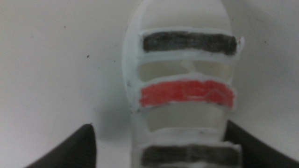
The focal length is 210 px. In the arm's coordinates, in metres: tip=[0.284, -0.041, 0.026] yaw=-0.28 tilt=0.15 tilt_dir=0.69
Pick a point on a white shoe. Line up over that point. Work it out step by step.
White shoe: pixel (184, 94)
Spot straight below the gripper: (155, 123)
Error right in the picture ≈ 0.009 m
Error up in the picture ≈ 0.032 m
Picture right, in the arm's axes = (cos(yaw), sin(yaw)) = (cos(-0.28), sin(-0.28)) = (0.961, -0.276)
Picture up, in the arm's axes = (-sin(yaw), cos(yaw)) = (0.276, 0.961)
Move = error right × picture right + error up × picture up = 0.009 × (0.961, -0.276) + 0.032 × (0.276, 0.961) = (0.017, 0.028) m
New position = tip + move = (0.284, -0.041) + (0.017, 0.028) = (0.301, -0.013) m
Length of the move = √(0.017² + 0.028²) = 0.033 m
Lined up before moving (within 0.02 m)? 0.033 ≥ 0.02, so no
